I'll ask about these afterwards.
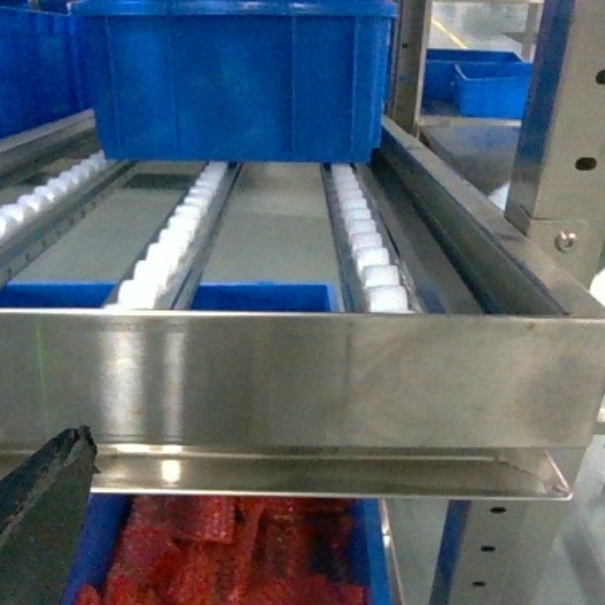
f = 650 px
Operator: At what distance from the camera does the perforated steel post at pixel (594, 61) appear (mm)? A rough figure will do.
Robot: roughly 343 mm
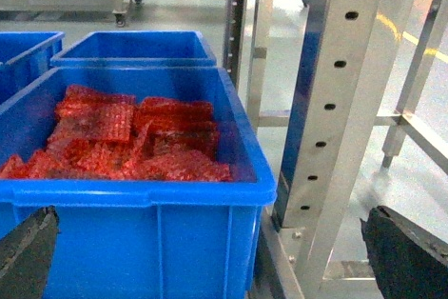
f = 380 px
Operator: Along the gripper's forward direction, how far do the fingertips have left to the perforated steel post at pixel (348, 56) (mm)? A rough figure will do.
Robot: roughly 300 mm
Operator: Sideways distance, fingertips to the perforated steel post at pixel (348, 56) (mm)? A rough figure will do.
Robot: 164 mm right
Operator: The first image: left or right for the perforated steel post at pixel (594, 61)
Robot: right
